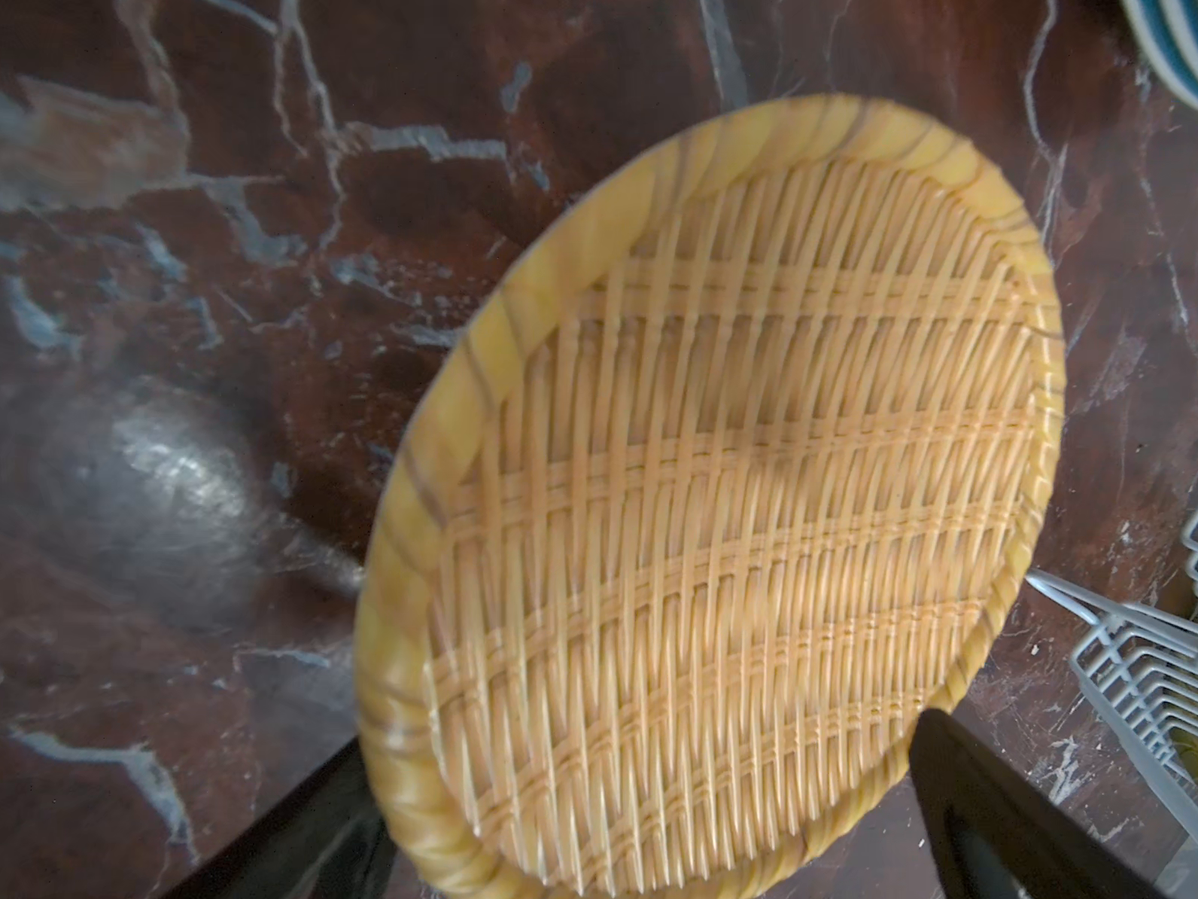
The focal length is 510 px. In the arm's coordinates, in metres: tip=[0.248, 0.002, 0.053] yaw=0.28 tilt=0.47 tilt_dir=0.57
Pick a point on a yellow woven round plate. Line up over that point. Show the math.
Yellow woven round plate: at (718, 491)
Spot straight below the gripper: (630, 677)
Error right in the picture ≈ 0.023 m
Error up in the picture ≈ 0.034 m
Picture right, in the arm's axes = (cos(yaw), sin(yaw)) = (cos(0.28), sin(0.28)) = (0.961, 0.276)
Picture up, in the arm's axes = (-sin(yaw), cos(yaw)) = (-0.276, 0.961)
Move = error right * picture right + error up * picture up = 0.023 * (0.961, 0.276) + 0.034 * (-0.276, 0.961) = (0.013, 0.039) m
Goal = tip + move = (0.248, 0.002) + (0.013, 0.039) = (0.261, 0.041) m
Length of the move = sqrt(0.013^2 + 0.039^2) = 0.041 m
Already lined up (within 0.02 m)? 0.041 >= 0.02, so no
